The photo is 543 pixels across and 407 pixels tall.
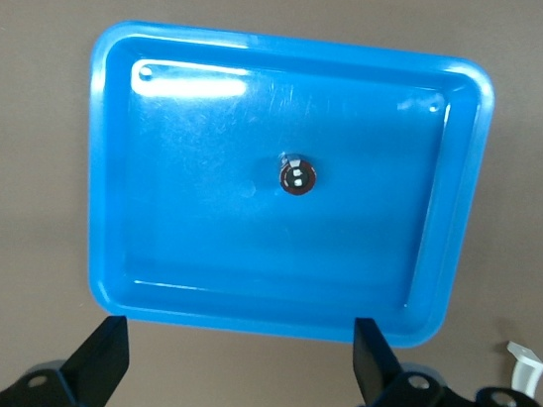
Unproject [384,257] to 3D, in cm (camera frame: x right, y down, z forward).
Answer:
(11.0, 5.3, 37.7)

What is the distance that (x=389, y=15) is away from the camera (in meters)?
0.325

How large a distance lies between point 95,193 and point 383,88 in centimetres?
27.0

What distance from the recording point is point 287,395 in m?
0.414

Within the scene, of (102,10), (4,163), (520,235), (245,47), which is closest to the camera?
(245,47)

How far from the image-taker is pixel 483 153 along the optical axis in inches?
12.82

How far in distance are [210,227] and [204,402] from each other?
19.9 centimetres

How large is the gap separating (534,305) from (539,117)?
0.189m

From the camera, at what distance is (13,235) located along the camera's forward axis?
36.8 centimetres

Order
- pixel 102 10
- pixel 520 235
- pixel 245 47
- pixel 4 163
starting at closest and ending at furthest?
pixel 245 47, pixel 102 10, pixel 4 163, pixel 520 235

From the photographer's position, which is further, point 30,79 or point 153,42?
point 30,79

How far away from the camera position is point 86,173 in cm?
35.5

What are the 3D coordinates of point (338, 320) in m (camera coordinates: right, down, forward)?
(0.064, 0.113, 0.374)

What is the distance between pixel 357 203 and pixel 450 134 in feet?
0.336

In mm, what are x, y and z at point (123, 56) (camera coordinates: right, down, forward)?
(-124, -123, 315)

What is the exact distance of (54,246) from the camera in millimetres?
372

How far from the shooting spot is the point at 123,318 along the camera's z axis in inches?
5.83

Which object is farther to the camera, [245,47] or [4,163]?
[4,163]

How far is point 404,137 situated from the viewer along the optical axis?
0.349 metres

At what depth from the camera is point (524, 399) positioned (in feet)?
0.319

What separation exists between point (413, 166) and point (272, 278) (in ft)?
0.561

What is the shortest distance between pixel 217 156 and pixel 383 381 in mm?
268

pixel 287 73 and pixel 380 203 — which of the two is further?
pixel 380 203
